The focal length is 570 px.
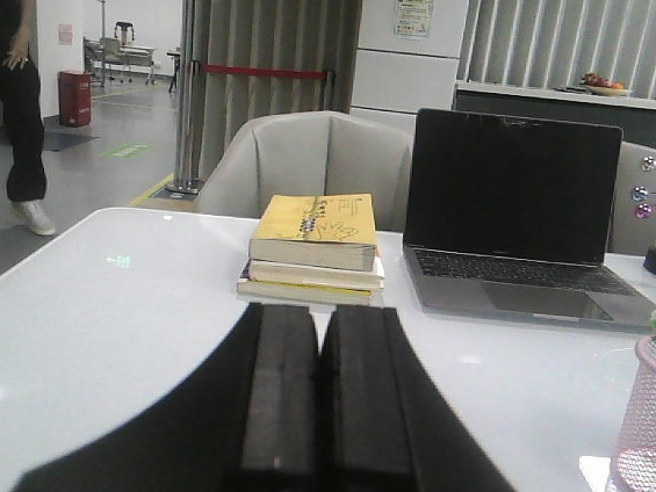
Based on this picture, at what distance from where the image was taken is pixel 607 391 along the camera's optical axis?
0.535 meters

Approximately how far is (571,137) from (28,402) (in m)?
0.754

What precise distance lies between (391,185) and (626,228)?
478 mm

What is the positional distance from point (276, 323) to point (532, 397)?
45.9cm

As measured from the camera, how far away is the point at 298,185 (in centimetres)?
107.5

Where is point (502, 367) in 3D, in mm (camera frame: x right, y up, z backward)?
(167, -116, -557)

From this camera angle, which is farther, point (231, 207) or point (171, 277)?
point (231, 207)

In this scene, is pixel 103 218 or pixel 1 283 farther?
pixel 103 218

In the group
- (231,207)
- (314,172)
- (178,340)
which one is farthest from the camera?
(314,172)

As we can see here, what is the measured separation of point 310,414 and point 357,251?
1.850 ft

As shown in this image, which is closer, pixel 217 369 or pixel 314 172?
pixel 217 369

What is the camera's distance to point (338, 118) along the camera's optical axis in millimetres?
1112

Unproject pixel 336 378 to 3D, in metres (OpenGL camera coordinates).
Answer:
(0.001, -0.020, -0.089)

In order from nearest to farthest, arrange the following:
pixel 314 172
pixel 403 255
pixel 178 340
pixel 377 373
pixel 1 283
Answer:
pixel 377 373
pixel 178 340
pixel 1 283
pixel 403 255
pixel 314 172

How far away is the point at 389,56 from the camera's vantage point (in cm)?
328.1

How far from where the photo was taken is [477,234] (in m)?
0.851

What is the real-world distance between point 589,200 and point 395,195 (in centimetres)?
35.7

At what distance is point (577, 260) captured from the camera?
0.860 meters

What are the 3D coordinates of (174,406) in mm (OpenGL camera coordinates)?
(-21, -22, -81)

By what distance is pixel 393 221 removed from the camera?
1096mm

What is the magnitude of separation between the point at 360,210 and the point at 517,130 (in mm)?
268

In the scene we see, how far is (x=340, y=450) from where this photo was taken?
0.242 ft

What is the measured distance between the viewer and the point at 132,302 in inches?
23.93
